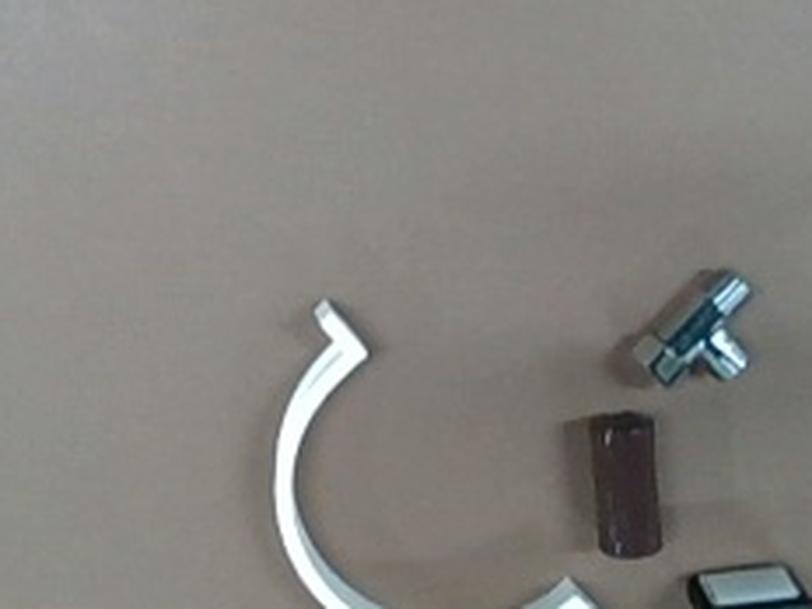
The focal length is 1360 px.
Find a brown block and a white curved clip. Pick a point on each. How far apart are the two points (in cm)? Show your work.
Brown block: at (628, 484), depth ≈ 60.5 cm
White curved clip: at (316, 575), depth ≈ 61.1 cm
Difference in the image plane ≈ 14.5 cm
Depth difference = 61.1 - 60.5 = 0.6 cm
Distance = √(difference in the image plane² + depth difference²) = √(14.5² + 0.6²) = 14.5 cm
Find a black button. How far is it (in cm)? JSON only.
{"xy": [743, 607], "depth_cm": 61.2}
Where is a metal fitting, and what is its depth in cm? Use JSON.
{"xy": [701, 334], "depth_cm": 60.6}
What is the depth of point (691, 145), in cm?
61.4
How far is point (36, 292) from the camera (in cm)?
60.8
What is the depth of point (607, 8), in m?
0.604
